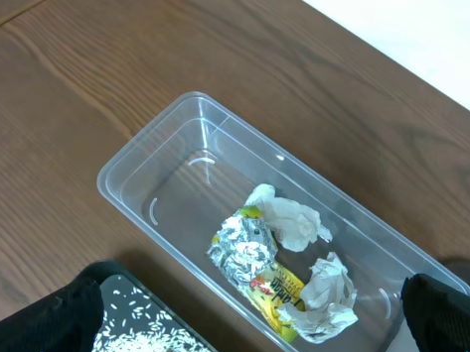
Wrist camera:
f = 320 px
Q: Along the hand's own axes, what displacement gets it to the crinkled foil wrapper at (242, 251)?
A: Move 0.7 cm left, 13.0 cm down and 18.1 cm forward.
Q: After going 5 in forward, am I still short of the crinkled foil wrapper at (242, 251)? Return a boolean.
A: true
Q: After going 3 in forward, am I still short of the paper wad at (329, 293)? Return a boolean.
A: true
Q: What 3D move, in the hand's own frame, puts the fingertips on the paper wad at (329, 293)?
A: Measured from the fingertips in the gripper's frame, the paper wad at (329, 293) lies 7.8 cm right, 16.9 cm down and 16.5 cm forward.
